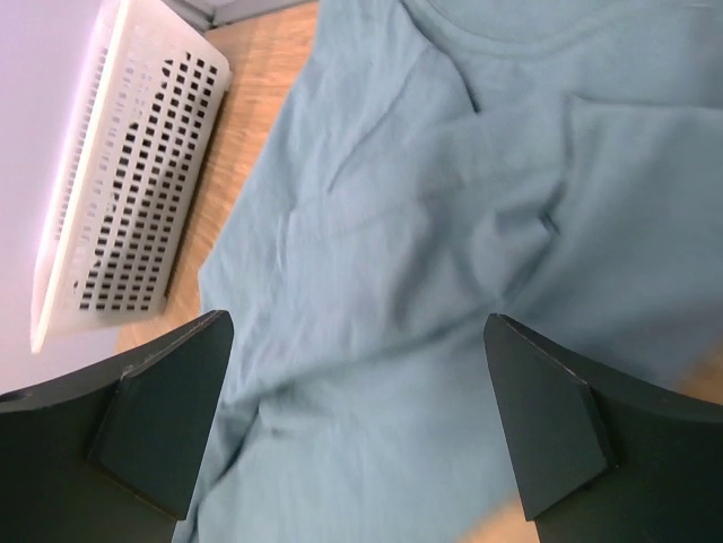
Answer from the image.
the spot at x=150, y=76 distance to camera ... 37 cm
the collar at x=496, y=34 depth estimate ... 18 cm
the spot at x=451, y=384 or the spot at x=314, y=96 in front ... The spot at x=451, y=384
closest to lens, the spot at x=154, y=276 or the spot at x=421, y=401 ... The spot at x=421, y=401
camera depth of the spot at x=637, y=121 ... 13 cm
the spot at x=460, y=152 camera depth ... 17 cm
range the collar at x=496, y=34 to the spot at x=150, y=76 ... 30 cm
